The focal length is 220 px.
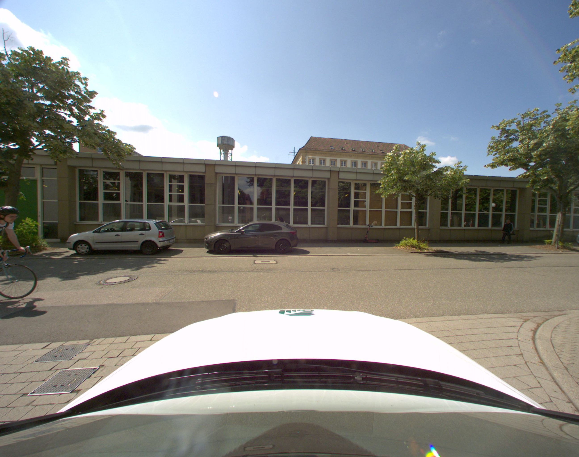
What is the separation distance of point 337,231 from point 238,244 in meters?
7.31

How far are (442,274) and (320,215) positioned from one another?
33.7 ft

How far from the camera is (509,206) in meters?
17.9

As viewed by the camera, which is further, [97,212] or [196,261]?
[97,212]

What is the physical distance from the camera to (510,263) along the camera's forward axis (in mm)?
8318

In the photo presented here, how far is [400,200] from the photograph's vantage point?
15.3 meters

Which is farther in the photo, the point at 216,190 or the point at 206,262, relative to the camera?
the point at 216,190

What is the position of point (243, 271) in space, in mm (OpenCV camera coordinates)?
(-1477, 1298, 6406)

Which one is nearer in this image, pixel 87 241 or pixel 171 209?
pixel 87 241

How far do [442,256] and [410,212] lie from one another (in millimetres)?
6253

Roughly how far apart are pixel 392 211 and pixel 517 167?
6514 mm

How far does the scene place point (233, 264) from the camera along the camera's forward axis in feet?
25.0

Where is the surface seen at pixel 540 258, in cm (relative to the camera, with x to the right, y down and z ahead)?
(1119, 140, 982)

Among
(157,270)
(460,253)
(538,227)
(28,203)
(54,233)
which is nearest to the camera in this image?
(157,270)

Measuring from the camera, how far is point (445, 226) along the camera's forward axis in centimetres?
1589

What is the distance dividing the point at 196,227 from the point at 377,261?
10.4 metres

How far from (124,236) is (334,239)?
11009mm

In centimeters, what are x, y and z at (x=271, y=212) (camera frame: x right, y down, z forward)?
(-142, -94, 1397)

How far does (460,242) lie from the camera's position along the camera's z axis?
15853 millimetres

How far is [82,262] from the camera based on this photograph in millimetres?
7643

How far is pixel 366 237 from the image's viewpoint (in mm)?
14603

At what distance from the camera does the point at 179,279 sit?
18.4ft

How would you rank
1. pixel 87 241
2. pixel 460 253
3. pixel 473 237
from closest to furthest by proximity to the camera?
pixel 87 241
pixel 460 253
pixel 473 237
